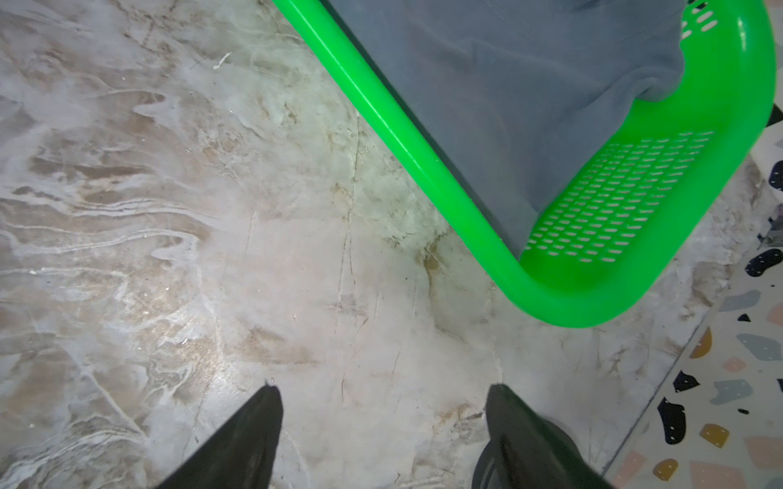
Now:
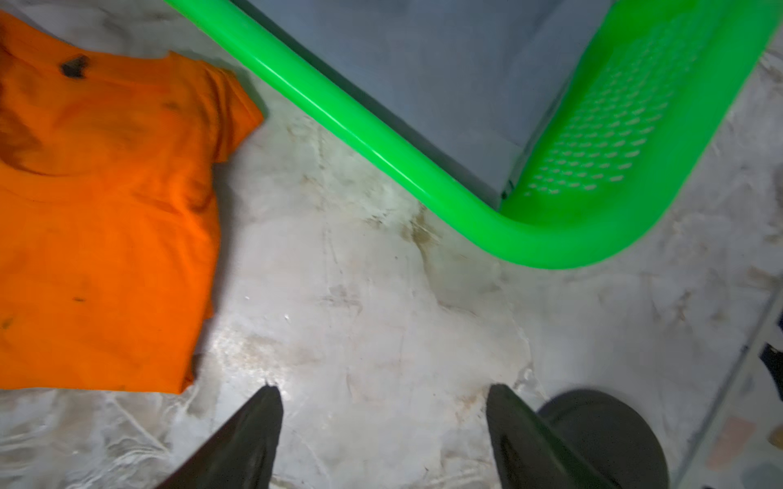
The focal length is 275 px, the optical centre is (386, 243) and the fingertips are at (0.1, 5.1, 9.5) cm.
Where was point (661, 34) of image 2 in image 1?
[649, 149]
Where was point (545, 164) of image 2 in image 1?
[545, 226]
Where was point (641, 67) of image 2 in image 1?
[631, 170]
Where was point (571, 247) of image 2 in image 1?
[573, 310]
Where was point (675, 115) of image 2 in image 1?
[659, 222]
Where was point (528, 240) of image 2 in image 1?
[540, 296]
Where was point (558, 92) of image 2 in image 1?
[573, 175]
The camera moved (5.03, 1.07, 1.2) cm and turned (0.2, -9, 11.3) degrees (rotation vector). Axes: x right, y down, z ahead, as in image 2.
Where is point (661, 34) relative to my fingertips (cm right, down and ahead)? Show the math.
In image 1: (649, 149)
Lens distortion: small
Corrected for the turn = (649, 149) rotated by (-0.2, 9, -11.3) degrees = (716, 69)
Shift in x = 716 - 661 = 55 px
Pixels from centre = 716 - 386 = 330 px
Depth = (focal length * move right - pixels from centre * move ahead) / shift = (275 * 5.03 - 330 * 1.2) / 55 = (1383.25 - 396) / 55 = 987.25 / 55 = 17.9 cm
Right of the camera: about 18.0 cm
Down from the camera: about -12.7 cm
From the fingertips = (right, down, depth) - fingertips = (18.0, -12.7, 17.9) - (0.1, 5.1, 9.5) = (17.9, -17.8, 8.4) cm
Between the fingers? no
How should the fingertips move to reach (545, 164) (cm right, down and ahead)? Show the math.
In image 1: (545, 226)
Lens distortion: small
Corrected for the turn = (545, 226) rotated by (-0.2, 9, -11.3) degrees = (601, 186)
Shift in x = 601 - 545 = 56 px
Pixels from centre = 601 - 386 = 215 px
Depth = (focal length * move right - pixels from centre * move ahead) / shift = (275 * 5.03 - 215 * 1.2) / 56 = (1383.25 - 258) / 56 = 1125.25 / 56 = 20.1 cm
Right of the camera: about 11.7 cm
Down from the camera: about -5.3 cm
From the fingertips = (right, down, depth) - fingertips = (11.7, -5.3, 20.1) - (0.1, 5.1, 9.5) = (11.6, -10.4, 10.6) cm
Between the fingers? no
